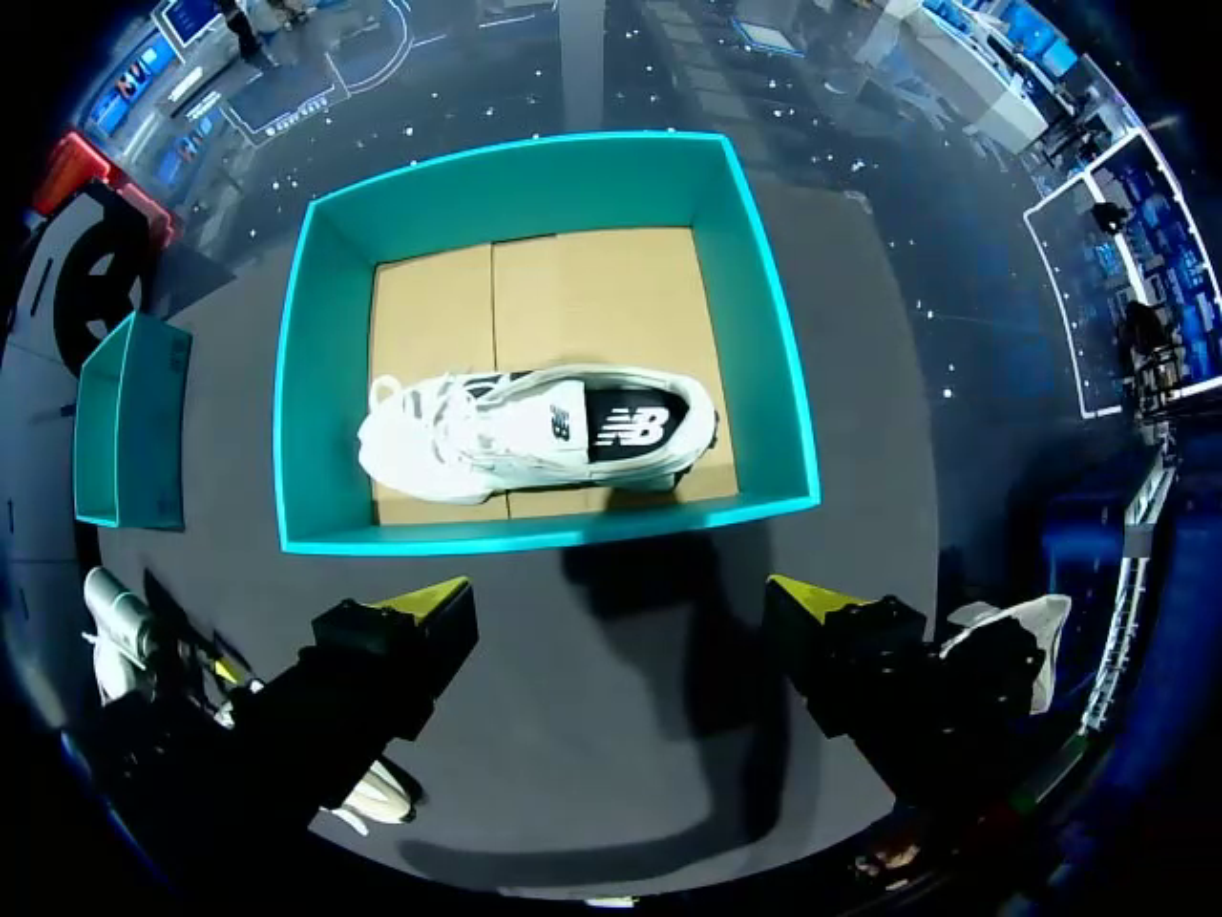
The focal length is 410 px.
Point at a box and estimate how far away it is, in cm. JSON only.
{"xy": [506, 234], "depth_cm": 36.5}
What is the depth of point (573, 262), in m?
0.377
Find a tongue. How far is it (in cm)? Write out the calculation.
Pixel: (541, 425)
Opposite edges: (542, 388), (542, 457)
Size in the image = 457 - 388 = 69 px
True size ~ 4.5 cm
Depth = focal length * true size / size in the image = 410 * 4.5 / 69 = 26.7 cm
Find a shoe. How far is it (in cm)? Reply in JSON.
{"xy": [447, 438], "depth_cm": 26.8}
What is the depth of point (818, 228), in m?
0.411
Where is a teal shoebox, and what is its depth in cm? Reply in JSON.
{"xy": [579, 182], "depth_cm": 30.3}
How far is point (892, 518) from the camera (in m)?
0.376
